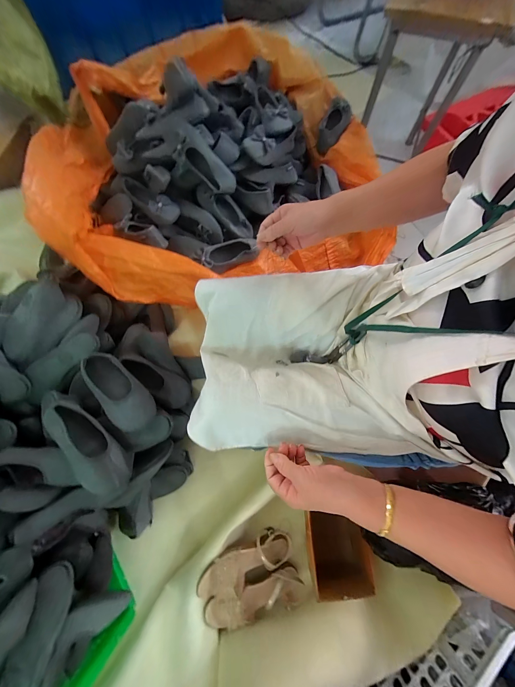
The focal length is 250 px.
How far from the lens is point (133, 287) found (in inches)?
27.41

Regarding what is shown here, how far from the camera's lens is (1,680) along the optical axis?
17.78 inches

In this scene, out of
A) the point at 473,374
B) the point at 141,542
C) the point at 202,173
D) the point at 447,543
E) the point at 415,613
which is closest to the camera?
the point at 473,374

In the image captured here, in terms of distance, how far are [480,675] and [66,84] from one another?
2865mm

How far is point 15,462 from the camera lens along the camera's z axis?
56.6 centimetres

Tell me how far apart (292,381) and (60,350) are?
2.043 ft

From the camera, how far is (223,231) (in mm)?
895

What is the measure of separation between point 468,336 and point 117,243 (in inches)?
30.74

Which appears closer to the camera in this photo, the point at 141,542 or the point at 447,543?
the point at 447,543

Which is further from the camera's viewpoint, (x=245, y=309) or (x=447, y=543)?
(x=245, y=309)

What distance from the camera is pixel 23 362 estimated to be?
663 millimetres

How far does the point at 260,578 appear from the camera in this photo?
0.681 m

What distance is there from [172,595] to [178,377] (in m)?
0.579

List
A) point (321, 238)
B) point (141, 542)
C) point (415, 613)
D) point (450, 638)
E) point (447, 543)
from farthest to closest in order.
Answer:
point (141, 542)
point (415, 613)
point (450, 638)
point (321, 238)
point (447, 543)

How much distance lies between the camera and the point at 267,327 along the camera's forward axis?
0.476m

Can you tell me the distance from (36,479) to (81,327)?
0.365 metres

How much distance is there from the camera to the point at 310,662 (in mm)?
545

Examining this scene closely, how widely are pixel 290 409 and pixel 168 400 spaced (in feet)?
1.493

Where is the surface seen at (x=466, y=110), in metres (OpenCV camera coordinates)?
(0.911, -1.012, 1.109)

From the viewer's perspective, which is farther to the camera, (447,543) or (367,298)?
(367,298)

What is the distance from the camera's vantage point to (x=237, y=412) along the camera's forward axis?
407 mm

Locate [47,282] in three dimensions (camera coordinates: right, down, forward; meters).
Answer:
(-0.564, -0.163, 0.686)

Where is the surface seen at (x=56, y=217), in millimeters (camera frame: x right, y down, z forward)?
(-482, -301, 610)
